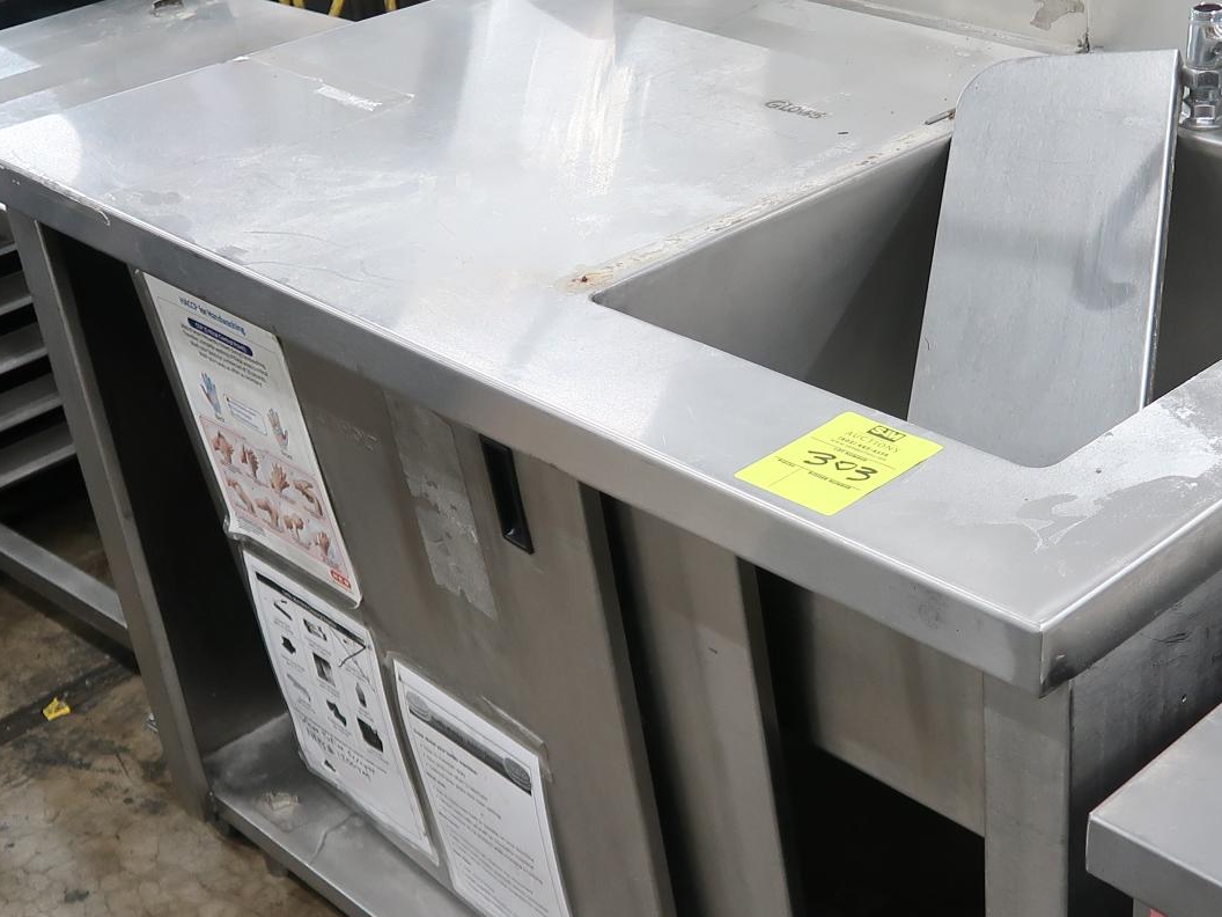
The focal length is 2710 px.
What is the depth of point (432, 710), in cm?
241.4
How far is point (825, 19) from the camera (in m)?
2.529
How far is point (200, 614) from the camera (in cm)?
279.8
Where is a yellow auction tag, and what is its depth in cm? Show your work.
Location: (838, 463)
Opposite edges: (740, 478), (937, 441)
Span in the image = √((937 − 740)² + (478 − 441)²) = 200 px
Real span ≈ 13.6 cm
Depth = focal length × real span / span in the image = 2710 × 13.6 / 200 = 184.3 cm
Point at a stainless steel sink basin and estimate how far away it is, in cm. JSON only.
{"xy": [882, 256], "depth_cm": 229.4}
